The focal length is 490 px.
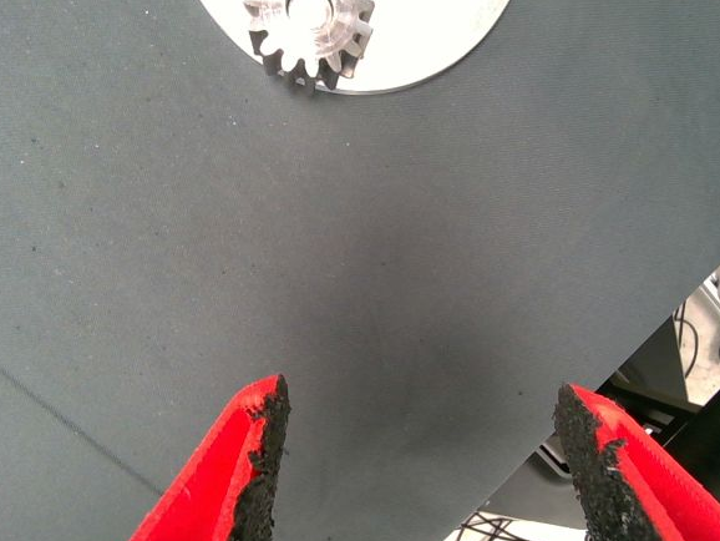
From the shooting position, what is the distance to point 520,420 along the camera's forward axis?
21.7cm

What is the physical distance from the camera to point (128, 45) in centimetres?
18.1

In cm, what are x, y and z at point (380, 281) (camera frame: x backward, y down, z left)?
(-20.3, 0.4, -0.9)

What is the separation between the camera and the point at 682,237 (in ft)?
0.71

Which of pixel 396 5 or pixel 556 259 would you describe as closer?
pixel 396 5

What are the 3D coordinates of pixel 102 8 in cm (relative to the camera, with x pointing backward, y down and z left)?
(-17.9, -9.5, 9.3)

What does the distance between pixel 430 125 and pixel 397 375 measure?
106 millimetres

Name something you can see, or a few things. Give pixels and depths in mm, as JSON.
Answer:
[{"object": "plate", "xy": [445, 26], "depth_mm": 191}]

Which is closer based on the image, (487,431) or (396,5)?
(396,5)

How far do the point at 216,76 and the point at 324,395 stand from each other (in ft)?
0.44

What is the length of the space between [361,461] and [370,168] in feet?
0.41

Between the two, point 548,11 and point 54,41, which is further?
point 548,11

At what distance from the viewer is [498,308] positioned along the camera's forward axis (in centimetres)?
21.1

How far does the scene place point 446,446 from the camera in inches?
8.44

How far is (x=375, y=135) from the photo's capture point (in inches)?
7.71

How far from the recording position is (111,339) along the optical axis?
0.628 ft

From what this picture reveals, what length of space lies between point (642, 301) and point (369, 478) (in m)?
0.15

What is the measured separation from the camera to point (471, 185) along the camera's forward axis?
0.20m
